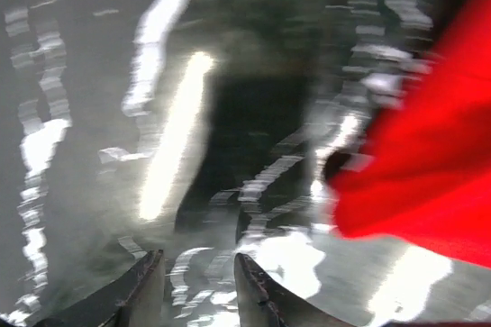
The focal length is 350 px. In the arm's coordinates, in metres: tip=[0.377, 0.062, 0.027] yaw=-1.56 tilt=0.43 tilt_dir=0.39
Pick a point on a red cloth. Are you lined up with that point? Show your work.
Red cloth: pixel (422, 191)
Going straight down, the gripper lands at: (205, 243)
Offset right in the picture ≈ 0.075 m
Offset up in the picture ≈ 0.041 m
Picture right, in the arm's axes = (cos(yaw), sin(yaw)) = (cos(-1.56), sin(-1.56)) = (0.011, -1.000)
Picture up, in the arm's axes = (-sin(yaw), cos(yaw)) = (1.000, 0.011)
Move = offset right × picture right + offset up × picture up = 0.075 × (0.011, -1.000) + 0.041 × (1.000, 0.011) = (0.042, -0.075) m
New position = tip + move = (0.377, 0.062) + (0.042, -0.075) = (0.419, -0.013) m
Length of the move = √(0.042² + (-0.075)²) = 0.086 m
Lined up (within 0.02 m)? 0.086 ≥ 0.02, so no
